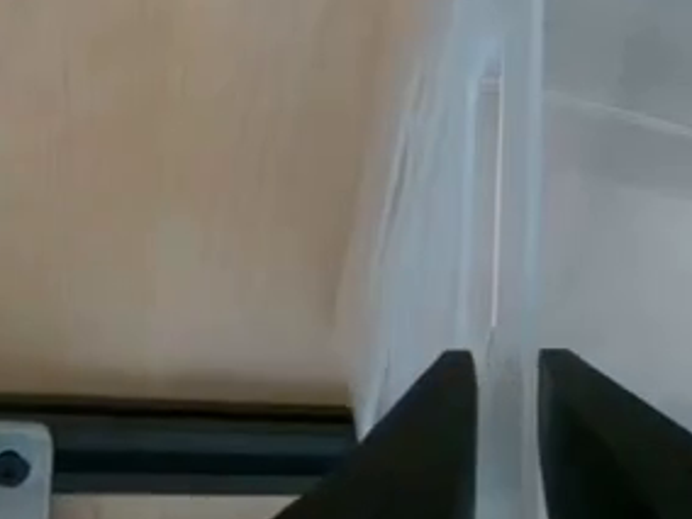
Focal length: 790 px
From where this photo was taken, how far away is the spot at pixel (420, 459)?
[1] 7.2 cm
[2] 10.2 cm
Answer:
[1] 7.2 cm
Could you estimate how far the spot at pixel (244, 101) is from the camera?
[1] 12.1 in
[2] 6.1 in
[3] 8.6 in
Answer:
[3] 8.6 in
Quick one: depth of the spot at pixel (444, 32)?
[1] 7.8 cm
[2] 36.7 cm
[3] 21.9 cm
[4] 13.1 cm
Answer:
[3] 21.9 cm
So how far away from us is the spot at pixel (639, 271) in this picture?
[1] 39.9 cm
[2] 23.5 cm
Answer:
[2] 23.5 cm
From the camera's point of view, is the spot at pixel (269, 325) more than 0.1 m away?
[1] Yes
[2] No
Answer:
[1] Yes
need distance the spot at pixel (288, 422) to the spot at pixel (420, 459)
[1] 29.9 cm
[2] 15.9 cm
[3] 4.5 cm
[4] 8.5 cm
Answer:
[2] 15.9 cm
